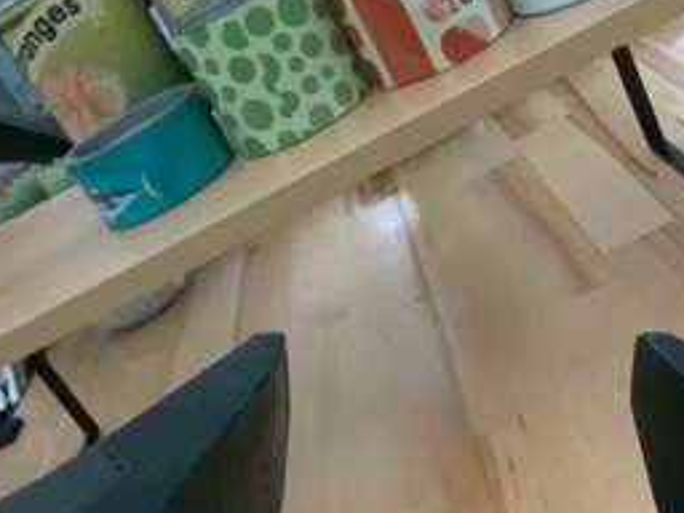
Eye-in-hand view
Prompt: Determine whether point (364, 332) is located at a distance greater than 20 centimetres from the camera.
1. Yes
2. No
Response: 1

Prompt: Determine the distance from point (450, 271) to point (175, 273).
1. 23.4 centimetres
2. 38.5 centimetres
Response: 1

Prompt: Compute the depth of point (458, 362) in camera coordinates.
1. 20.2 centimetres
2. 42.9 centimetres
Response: 2

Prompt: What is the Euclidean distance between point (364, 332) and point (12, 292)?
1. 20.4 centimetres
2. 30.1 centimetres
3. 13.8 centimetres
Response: 1

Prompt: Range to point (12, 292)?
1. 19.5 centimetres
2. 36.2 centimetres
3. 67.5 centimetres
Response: 2

